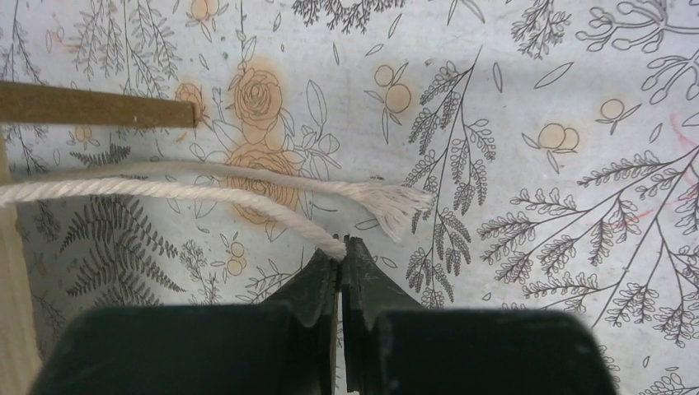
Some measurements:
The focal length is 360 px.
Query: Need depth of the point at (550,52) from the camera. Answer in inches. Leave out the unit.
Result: 5.0
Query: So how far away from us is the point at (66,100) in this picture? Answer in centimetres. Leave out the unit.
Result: 11.9
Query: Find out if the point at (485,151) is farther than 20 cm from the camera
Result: No.
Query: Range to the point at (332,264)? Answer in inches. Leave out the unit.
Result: 4.3
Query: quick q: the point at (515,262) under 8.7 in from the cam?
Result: Yes.
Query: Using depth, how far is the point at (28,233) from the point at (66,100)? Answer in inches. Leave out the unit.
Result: 7.2
